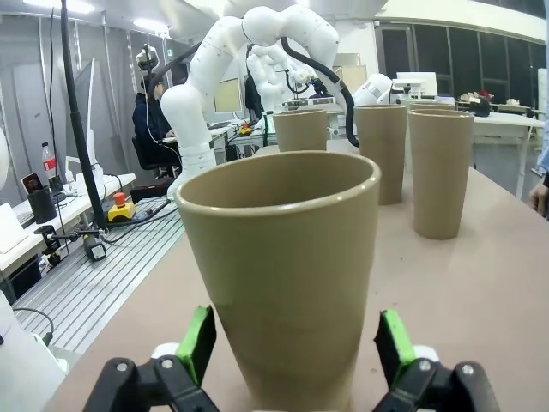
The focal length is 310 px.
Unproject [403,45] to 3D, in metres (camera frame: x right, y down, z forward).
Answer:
(2.533, -3.344, 4.935)

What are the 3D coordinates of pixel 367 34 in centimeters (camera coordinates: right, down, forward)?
(181.8, -353.6, 499.6)

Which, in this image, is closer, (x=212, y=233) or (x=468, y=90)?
(x=212, y=233)

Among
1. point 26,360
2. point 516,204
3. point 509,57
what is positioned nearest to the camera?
point 26,360

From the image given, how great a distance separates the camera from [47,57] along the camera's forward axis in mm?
2546

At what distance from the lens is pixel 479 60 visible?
15.192 ft

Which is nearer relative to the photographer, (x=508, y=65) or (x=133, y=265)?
(x=133, y=265)

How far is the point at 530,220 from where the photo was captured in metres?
0.361

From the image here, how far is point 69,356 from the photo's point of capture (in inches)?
15.70

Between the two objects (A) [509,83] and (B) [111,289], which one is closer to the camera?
(B) [111,289]

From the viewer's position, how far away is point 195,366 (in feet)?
0.312

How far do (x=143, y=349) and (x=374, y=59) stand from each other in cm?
622.5

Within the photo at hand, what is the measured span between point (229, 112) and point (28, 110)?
261.7 cm

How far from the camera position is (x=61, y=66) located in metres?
2.745

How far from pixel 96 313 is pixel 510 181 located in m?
4.128

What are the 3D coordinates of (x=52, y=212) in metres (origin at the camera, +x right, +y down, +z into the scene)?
(-0.701, -0.017, 0.795)

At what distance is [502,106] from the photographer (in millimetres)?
4718

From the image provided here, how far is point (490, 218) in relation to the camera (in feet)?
1.283

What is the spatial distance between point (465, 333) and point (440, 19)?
6.476 meters

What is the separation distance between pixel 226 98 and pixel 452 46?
4797mm

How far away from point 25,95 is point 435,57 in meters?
6.856

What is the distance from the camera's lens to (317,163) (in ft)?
0.449

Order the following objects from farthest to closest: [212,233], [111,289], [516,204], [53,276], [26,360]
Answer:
[53,276], [111,289], [516,204], [26,360], [212,233]
